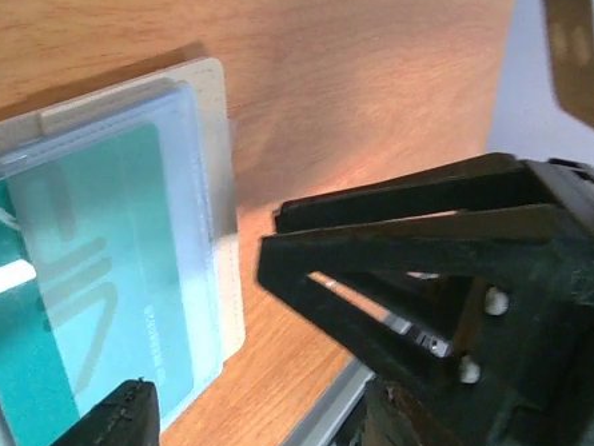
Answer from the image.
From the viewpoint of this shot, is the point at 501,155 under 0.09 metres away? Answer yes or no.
No

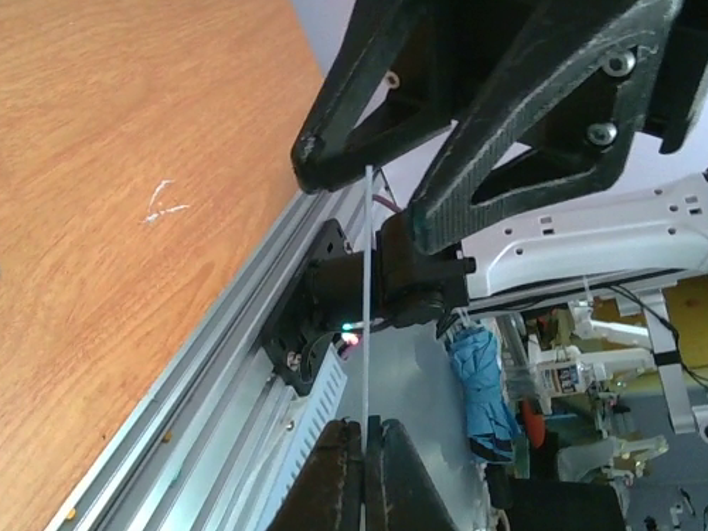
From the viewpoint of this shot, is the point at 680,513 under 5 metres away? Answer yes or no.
Yes

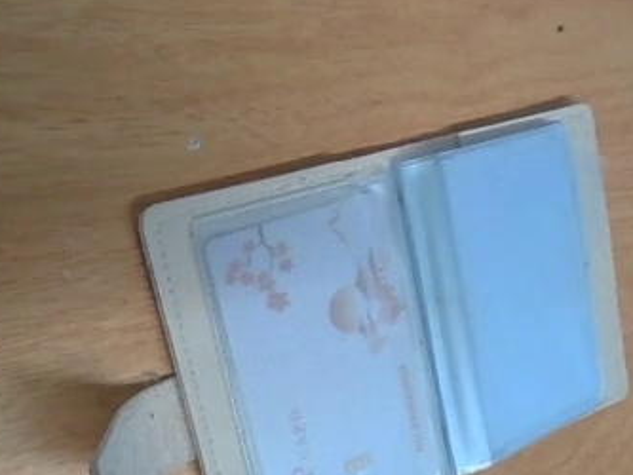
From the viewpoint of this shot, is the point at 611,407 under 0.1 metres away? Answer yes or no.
No

